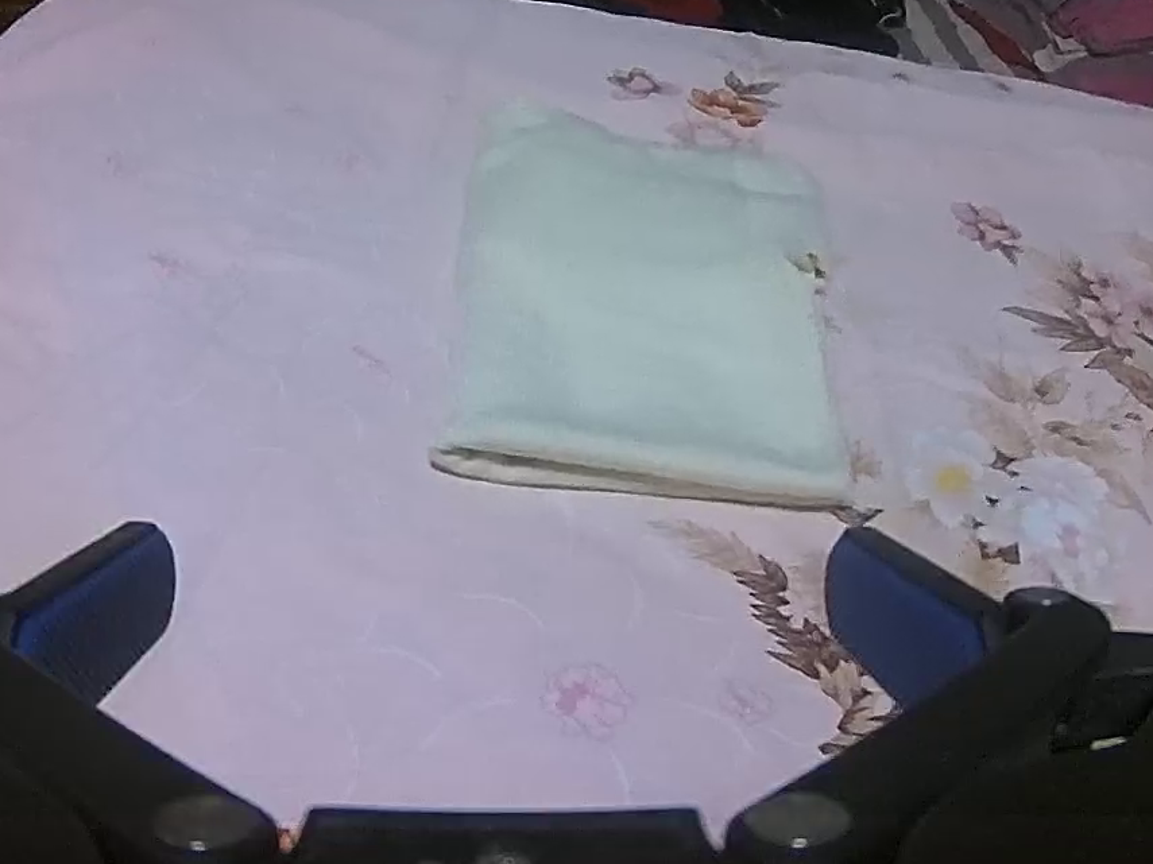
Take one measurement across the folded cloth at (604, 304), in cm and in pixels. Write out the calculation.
True size ≈ 17.4 cm
Edges: (456, 291), (822, 324)
Size in pixels = √((822 - 456)² + (324 - 291)²) = 367 px
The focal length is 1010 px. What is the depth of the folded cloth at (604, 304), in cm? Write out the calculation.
Distance = focal length × true size / size in pixels = 1010 × 17.4 / 367 = 47.9 cm
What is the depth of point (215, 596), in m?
0.352
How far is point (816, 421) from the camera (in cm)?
42.5
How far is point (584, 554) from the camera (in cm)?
38.3
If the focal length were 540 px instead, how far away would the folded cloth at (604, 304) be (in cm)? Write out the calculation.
Distance = focal length × true size / size in pixels = 540 × 17.4 / 367 = 25.6 cm
